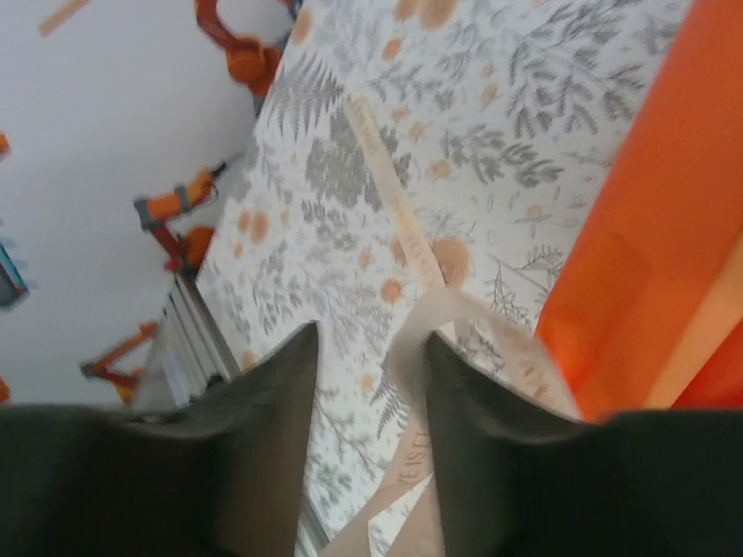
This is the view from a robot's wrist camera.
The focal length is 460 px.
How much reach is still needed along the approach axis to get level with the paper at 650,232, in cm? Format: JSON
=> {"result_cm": 5.5}
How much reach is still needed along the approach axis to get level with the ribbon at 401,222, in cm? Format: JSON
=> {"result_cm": 19.9}
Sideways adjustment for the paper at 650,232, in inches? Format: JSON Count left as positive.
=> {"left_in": -4.6}
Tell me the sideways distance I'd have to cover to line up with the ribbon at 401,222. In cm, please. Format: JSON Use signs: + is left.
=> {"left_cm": -2.3}
